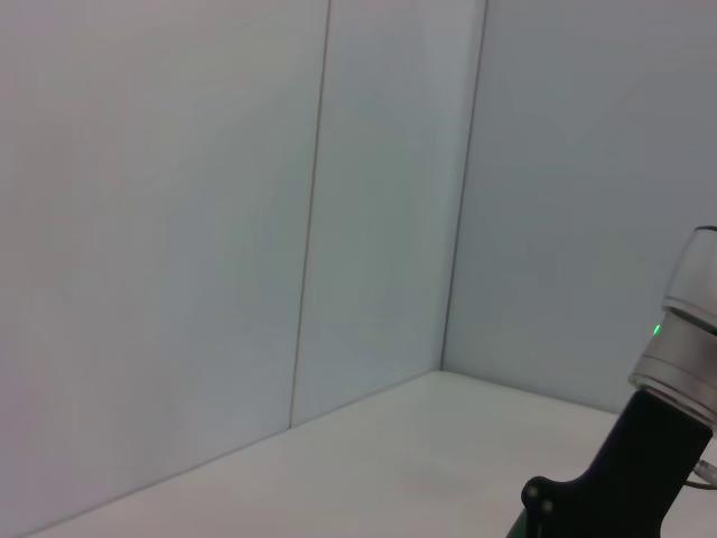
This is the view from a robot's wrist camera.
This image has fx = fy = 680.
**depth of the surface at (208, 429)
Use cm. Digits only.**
63.7

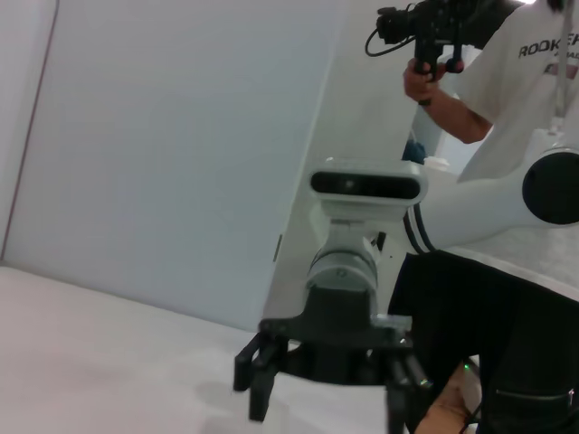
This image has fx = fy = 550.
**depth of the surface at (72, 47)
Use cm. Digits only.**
76.1

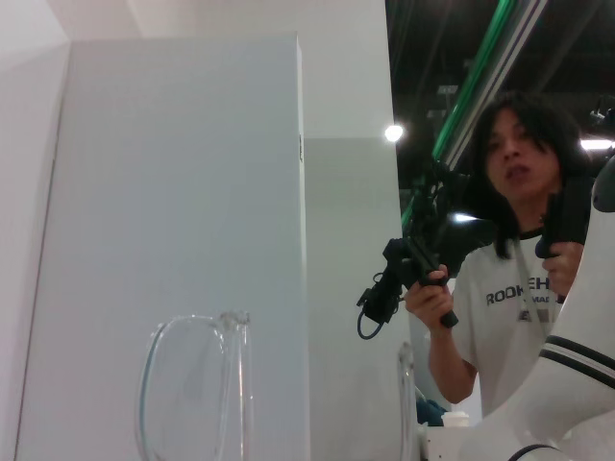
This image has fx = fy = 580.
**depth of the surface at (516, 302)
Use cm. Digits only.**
111.4

